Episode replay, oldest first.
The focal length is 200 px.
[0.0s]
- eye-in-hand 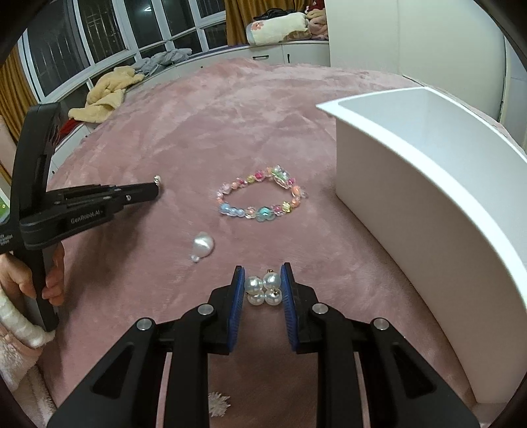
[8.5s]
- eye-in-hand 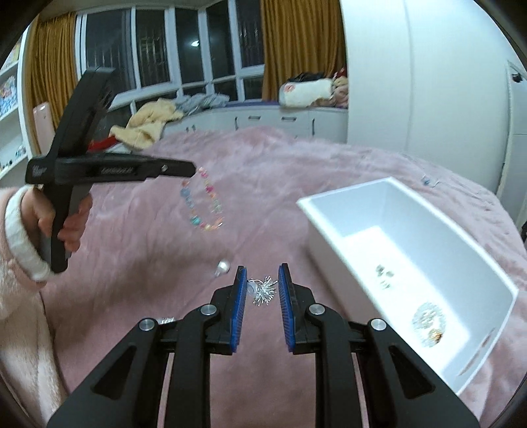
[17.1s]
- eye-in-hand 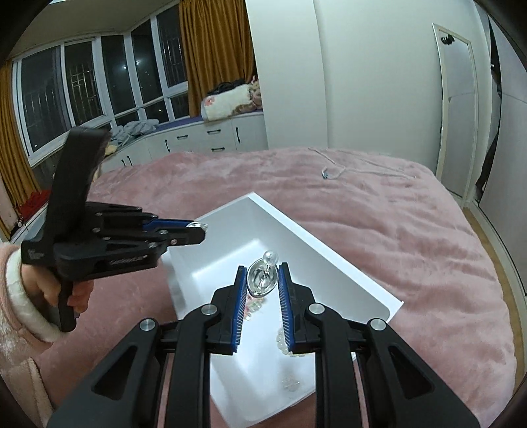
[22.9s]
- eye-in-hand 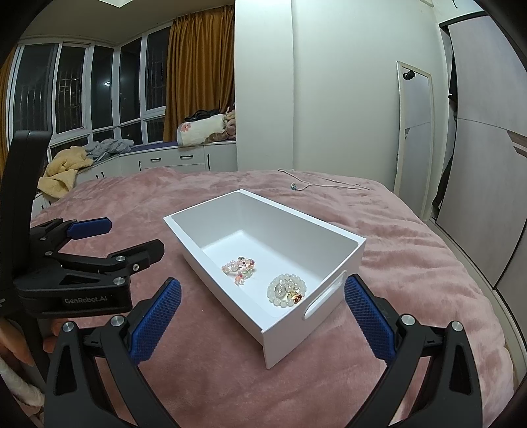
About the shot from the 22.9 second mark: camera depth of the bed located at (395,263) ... 31.1cm
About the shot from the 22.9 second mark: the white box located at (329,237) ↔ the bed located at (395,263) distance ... 16.3cm
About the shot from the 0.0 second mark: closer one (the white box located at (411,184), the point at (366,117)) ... the white box located at (411,184)
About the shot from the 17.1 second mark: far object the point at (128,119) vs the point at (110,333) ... the point at (128,119)
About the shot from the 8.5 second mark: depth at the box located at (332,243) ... 19.6cm
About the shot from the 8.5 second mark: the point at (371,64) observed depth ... 76.3cm
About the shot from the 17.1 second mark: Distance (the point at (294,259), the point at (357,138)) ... 112.9cm
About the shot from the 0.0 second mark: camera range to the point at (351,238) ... 15.9cm
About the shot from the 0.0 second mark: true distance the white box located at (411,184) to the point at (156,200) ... 22.7cm
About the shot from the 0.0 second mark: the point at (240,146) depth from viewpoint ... 24.8cm
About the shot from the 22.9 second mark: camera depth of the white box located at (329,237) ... 28.0cm
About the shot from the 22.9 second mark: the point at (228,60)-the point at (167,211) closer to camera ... the point at (167,211)
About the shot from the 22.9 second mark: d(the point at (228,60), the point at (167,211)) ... 194.0cm
